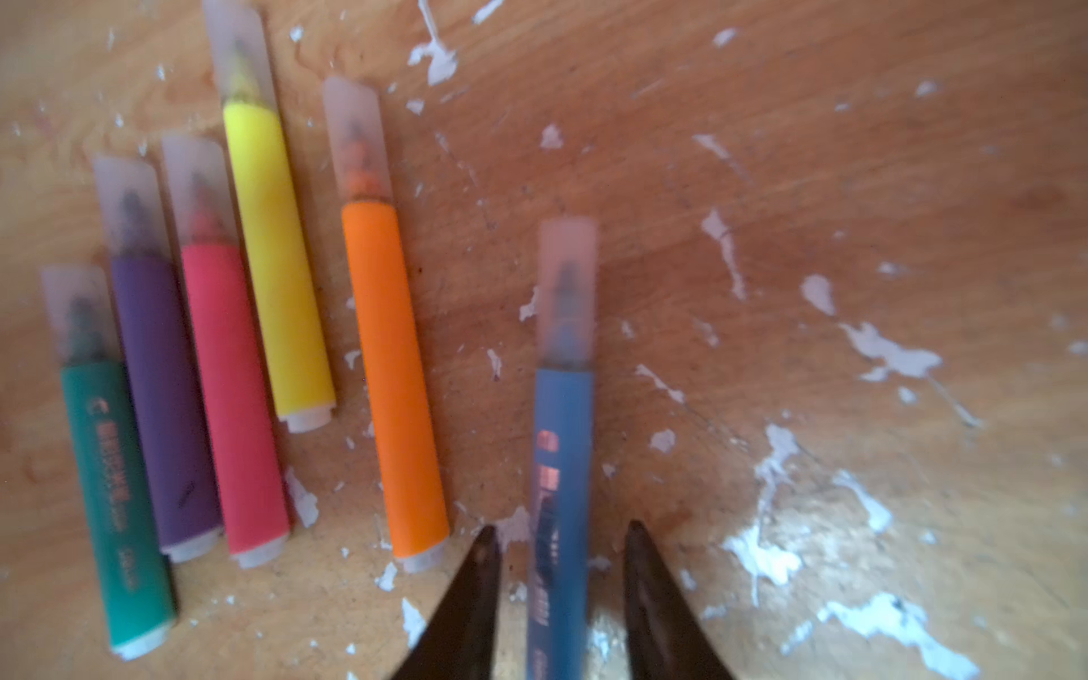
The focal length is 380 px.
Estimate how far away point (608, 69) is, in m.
0.106
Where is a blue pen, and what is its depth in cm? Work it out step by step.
Location: (562, 424)
Edges: (533, 447), (592, 449)
Size in pixels = √((592 - 533)² + (449 - 447)²) = 59 px
Actual size ≈ 1.5 cm
Depth = focal length · actual size / size in pixels = 380 · 1.5 / 59 = 9.7 cm
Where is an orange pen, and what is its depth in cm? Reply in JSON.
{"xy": [394, 376], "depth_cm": 10.9}
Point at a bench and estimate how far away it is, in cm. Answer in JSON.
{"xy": [824, 147], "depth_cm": 9.4}
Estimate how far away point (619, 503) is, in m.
0.105
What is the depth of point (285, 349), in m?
0.118
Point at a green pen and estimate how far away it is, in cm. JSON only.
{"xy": [111, 494], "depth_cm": 13.6}
